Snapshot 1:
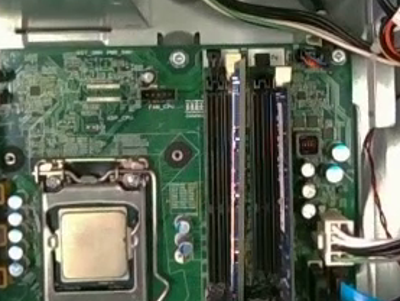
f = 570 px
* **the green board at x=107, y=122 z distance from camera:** 26.0 centimetres
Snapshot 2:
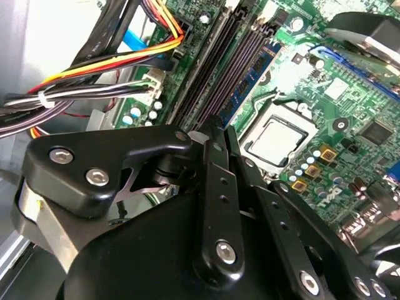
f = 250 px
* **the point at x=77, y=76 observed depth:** 12.9 centimetres
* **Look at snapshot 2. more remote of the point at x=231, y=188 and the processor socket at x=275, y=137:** the processor socket at x=275, y=137
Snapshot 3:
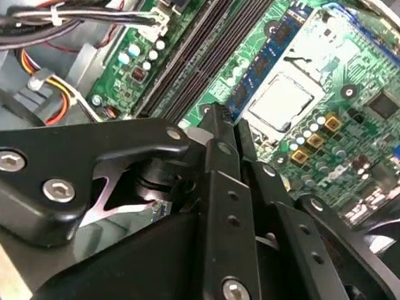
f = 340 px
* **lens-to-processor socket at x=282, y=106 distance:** 25.5 centimetres
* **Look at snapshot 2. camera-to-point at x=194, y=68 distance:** 16.4 centimetres
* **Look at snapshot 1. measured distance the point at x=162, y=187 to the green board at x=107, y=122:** 3.8 centimetres
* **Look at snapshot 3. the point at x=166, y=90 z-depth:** 25.2 centimetres
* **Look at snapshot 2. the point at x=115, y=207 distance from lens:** 26.1 centimetres
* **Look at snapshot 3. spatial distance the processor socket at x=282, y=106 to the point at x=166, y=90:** 8.7 centimetres
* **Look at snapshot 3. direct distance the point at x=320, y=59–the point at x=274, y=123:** 5.7 centimetres
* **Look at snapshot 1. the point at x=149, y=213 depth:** 26.1 centimetres
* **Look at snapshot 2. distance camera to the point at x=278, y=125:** 19.0 centimetres
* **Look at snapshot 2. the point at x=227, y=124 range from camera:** 16.0 centimetres
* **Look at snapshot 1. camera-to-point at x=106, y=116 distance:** 26.0 centimetres
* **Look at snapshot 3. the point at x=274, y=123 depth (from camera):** 26.3 centimetres
